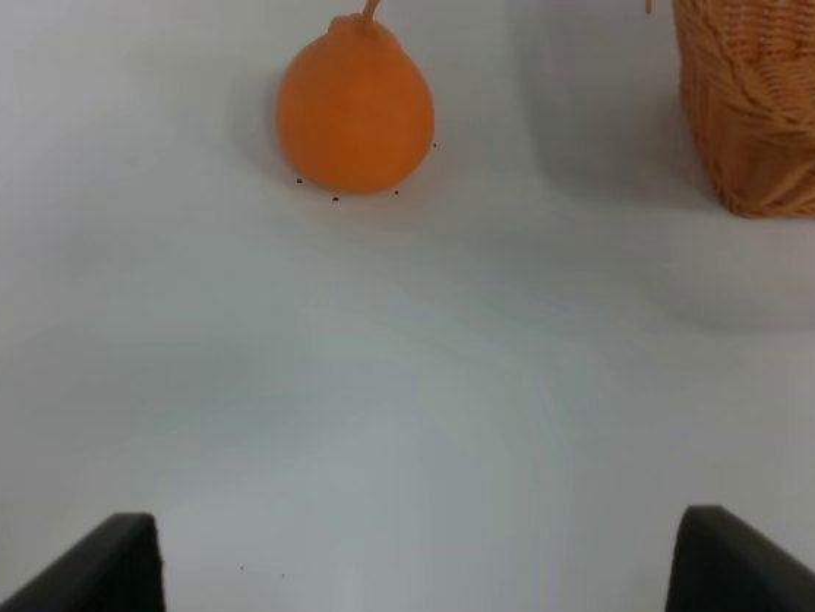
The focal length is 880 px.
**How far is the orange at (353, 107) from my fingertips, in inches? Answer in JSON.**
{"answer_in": 13.7}

